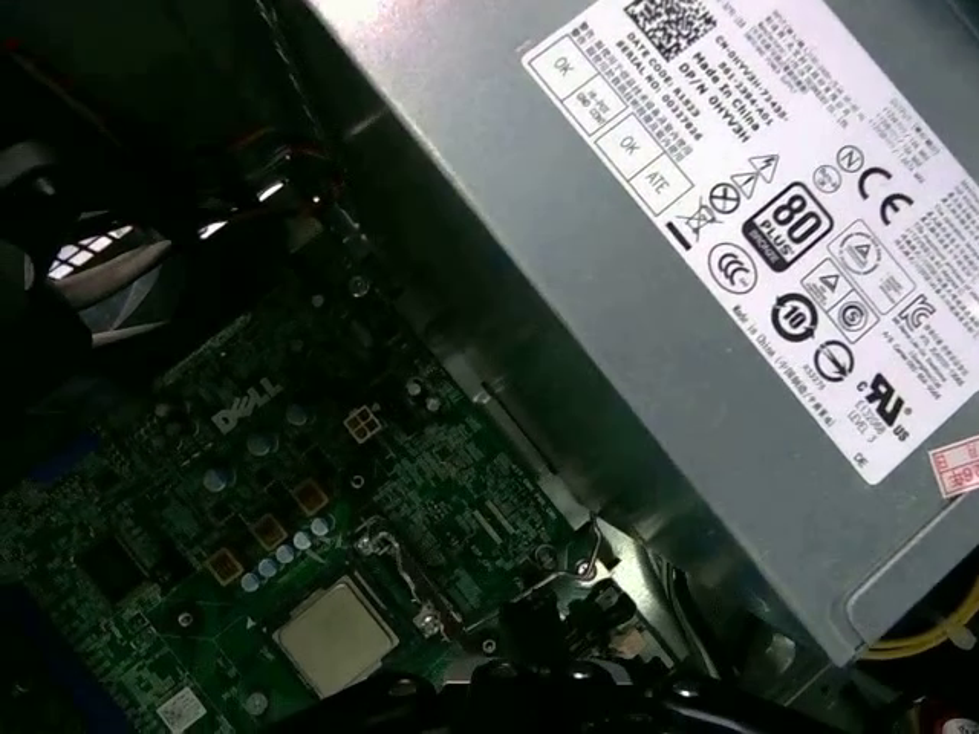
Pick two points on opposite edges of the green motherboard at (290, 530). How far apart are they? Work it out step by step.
Physical size ≈ 15.8 cm
Edge pixels: (102, 684), (460, 392)
Apparent size = √((460 − 102)² + (684 − 392)²) = 462 px
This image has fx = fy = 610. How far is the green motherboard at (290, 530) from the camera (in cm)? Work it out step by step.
Depth = focal length × physical size / apparent size = 610 × 15.8 / 462 = 20.9 cm
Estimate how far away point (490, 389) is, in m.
0.227
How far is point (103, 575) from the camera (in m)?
0.205
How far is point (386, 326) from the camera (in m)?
0.222
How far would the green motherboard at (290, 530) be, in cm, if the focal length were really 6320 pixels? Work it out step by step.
Depth = focal length × physical size / apparent size = 6320 × 15.8 / 462 = 216.1 cm
